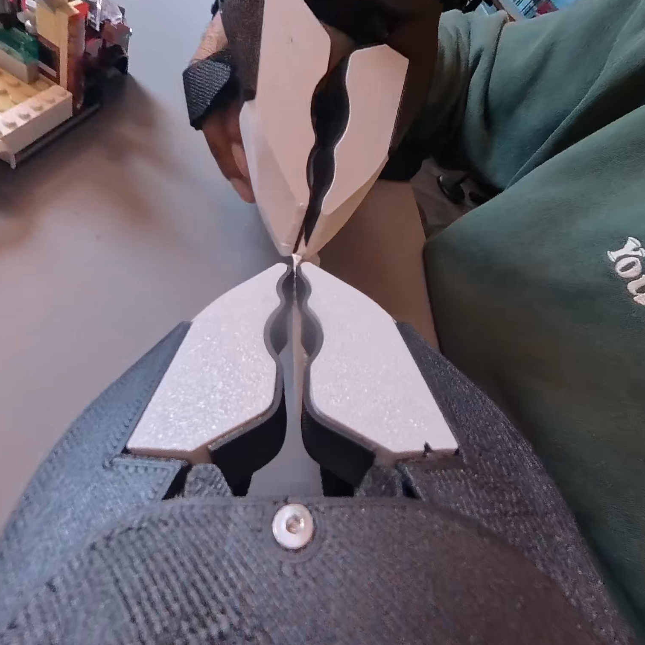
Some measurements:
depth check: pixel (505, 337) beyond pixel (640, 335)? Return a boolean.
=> true
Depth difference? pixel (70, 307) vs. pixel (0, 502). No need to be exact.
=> ~3 centimeters
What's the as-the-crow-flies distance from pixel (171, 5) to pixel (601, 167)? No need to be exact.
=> ~35 centimeters
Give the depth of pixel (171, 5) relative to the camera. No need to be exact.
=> ~25 centimeters
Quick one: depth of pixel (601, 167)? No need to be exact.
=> ~23 centimeters
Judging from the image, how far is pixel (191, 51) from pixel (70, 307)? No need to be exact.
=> ~24 centimeters
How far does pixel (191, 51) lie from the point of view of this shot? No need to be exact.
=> ~25 centimeters
